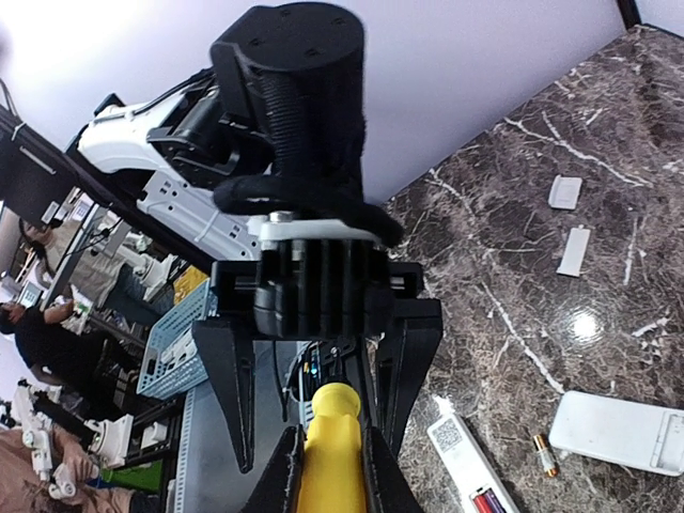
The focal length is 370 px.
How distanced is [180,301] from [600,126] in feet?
3.006

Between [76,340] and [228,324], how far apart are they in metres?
2.685

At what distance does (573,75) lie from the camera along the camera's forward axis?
47.2 centimetres

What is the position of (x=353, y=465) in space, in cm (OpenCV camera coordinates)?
(0.5, 4.6, 7.3)

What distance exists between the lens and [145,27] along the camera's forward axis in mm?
434

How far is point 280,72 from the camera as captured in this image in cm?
12.8

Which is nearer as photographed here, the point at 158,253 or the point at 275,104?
the point at 275,104

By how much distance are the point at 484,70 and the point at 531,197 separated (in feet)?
0.846

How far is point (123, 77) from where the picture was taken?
1.577 feet

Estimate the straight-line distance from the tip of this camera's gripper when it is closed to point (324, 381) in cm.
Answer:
43.0

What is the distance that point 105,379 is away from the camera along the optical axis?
2.198m

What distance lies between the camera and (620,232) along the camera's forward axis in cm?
31.6

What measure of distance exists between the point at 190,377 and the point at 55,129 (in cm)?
57.4

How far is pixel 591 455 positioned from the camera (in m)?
0.223

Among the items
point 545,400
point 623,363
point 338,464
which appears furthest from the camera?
point 545,400

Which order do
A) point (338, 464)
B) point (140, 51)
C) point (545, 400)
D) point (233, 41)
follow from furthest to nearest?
point (140, 51)
point (545, 400)
point (233, 41)
point (338, 464)

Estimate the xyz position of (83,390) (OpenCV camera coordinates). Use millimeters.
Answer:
(-1700, 914, 2002)

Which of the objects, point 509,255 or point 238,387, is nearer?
point 238,387

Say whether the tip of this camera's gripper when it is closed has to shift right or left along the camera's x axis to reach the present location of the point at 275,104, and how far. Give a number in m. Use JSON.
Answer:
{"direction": "left", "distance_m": 0.024}

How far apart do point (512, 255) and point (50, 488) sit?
3.416 feet

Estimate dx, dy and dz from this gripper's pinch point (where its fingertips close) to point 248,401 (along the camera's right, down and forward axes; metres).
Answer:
(-0.041, 0.018, 0.071)

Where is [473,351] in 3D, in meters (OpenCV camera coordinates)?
(0.159, 0.105, 0.381)

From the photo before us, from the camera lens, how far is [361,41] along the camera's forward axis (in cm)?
13.2

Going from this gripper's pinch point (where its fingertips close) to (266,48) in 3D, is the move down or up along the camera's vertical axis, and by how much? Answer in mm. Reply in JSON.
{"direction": "up", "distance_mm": 138}

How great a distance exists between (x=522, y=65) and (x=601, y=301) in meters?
0.443

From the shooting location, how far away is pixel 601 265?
318 millimetres

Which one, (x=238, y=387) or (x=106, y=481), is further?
(x=106, y=481)
